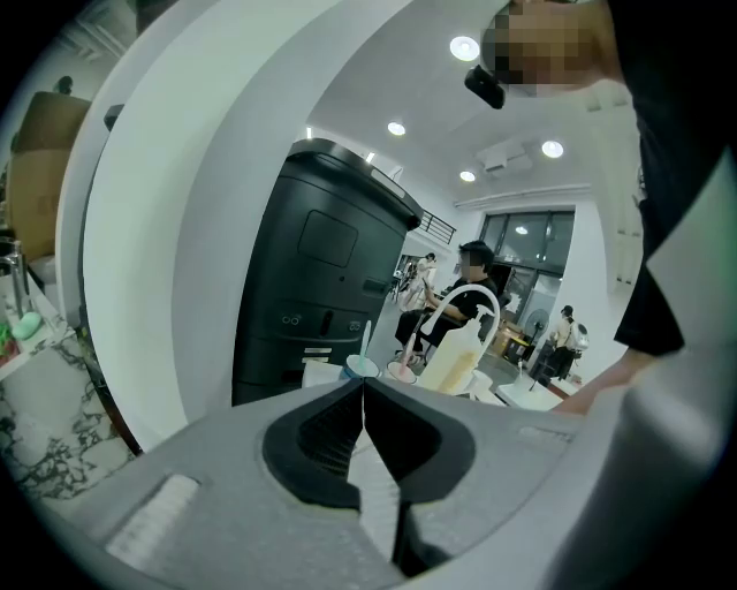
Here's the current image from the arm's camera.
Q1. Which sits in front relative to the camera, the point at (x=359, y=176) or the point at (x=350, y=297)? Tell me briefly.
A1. That's the point at (x=359, y=176).

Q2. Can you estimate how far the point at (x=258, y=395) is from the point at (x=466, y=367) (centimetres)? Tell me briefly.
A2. roughly 65.9 cm

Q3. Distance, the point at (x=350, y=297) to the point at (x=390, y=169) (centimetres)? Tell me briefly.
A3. About 639.5 cm.

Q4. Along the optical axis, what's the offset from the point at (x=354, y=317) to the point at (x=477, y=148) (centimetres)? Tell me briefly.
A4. It's 281.8 cm farther away.

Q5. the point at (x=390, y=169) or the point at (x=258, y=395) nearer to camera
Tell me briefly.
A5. The point at (x=258, y=395) sits closer.

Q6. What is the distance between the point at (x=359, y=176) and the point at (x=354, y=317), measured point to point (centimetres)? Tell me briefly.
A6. It comes to 44.1 cm.

